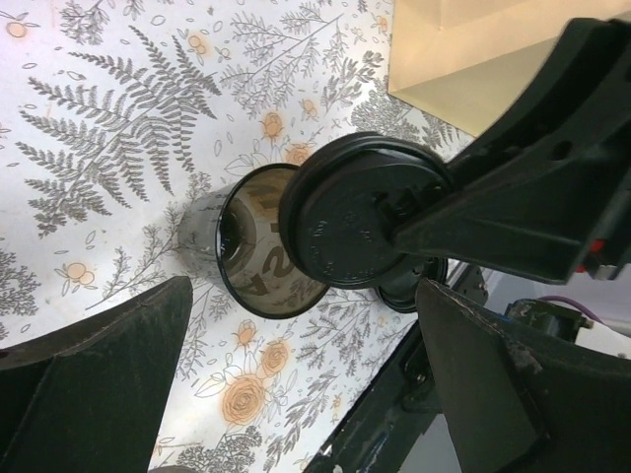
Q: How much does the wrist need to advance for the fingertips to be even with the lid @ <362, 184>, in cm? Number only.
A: 4.2
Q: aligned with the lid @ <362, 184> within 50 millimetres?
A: Yes
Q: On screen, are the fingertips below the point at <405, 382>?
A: No
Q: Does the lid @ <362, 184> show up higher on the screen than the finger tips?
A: Yes
